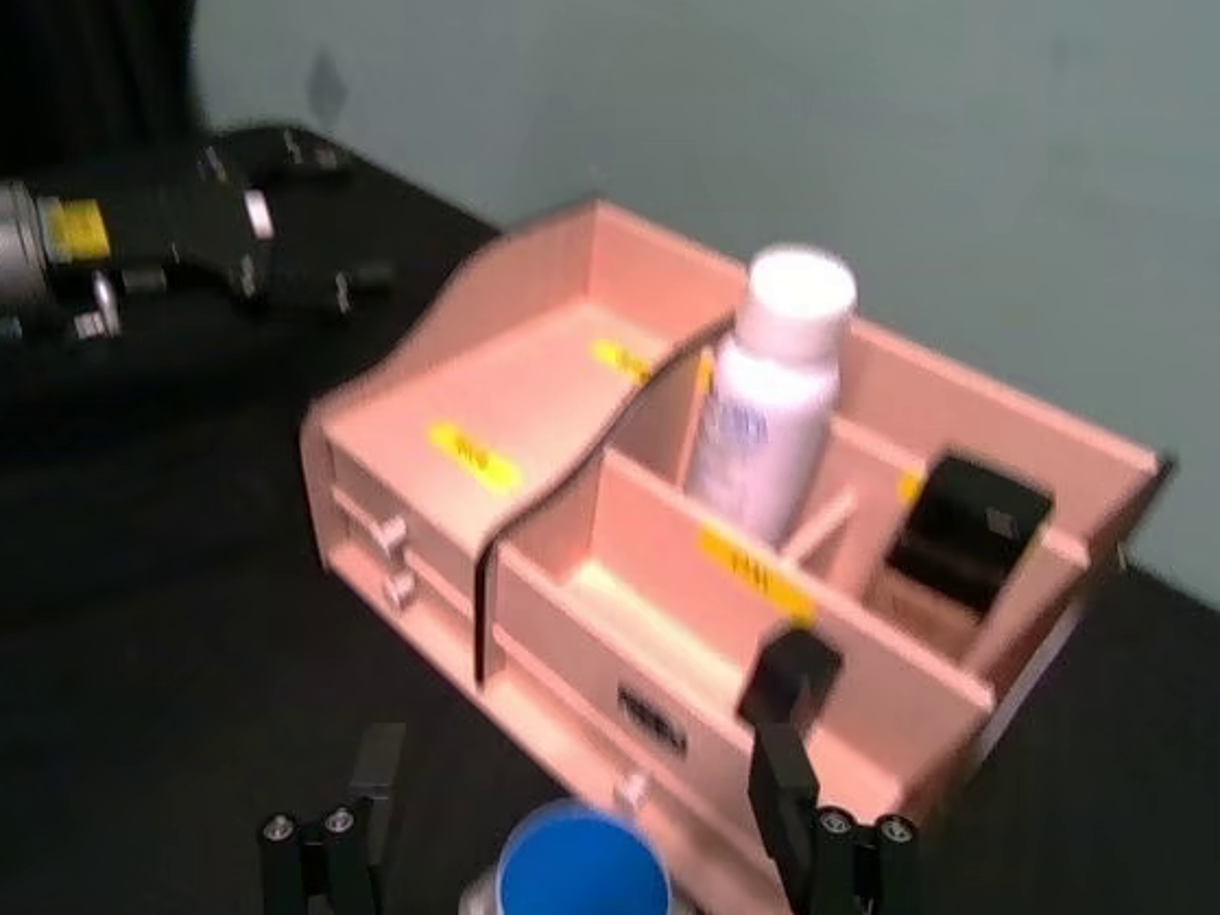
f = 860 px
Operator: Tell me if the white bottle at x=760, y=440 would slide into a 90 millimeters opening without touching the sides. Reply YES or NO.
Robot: YES
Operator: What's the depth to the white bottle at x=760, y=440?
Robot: ~29.4 centimeters
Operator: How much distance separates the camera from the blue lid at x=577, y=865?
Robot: ~26.7 centimeters
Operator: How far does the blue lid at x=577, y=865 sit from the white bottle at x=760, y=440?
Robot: ~15.1 centimeters
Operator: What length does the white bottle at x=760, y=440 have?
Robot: ~10.1 centimeters
